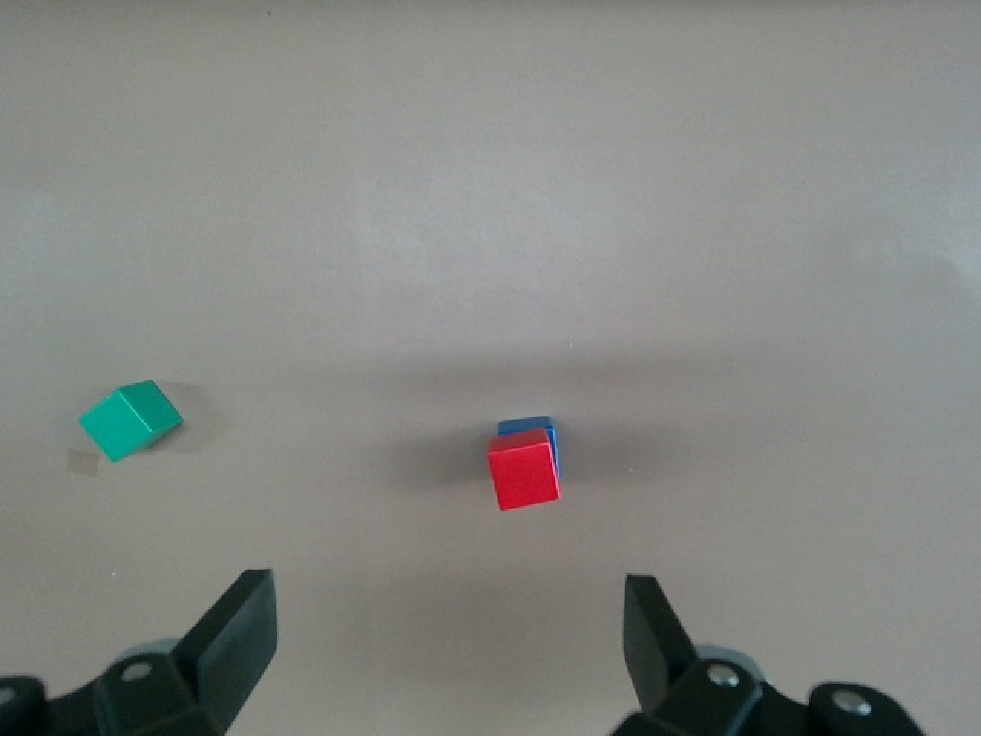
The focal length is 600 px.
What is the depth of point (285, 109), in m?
0.521
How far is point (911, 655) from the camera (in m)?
0.585
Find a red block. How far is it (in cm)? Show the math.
Pixel: (524, 473)
Opposite edges: (516, 434), (530, 506)
Apparent span = √((530 − 516)² + (506 − 434)²) = 73 px
Physical span ≈ 5.8 cm
Distance from the camera = focal length × physical span ÷ apparent span = 600 × 5.8 ÷ 73 = 47.7 cm
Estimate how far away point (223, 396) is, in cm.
55.7
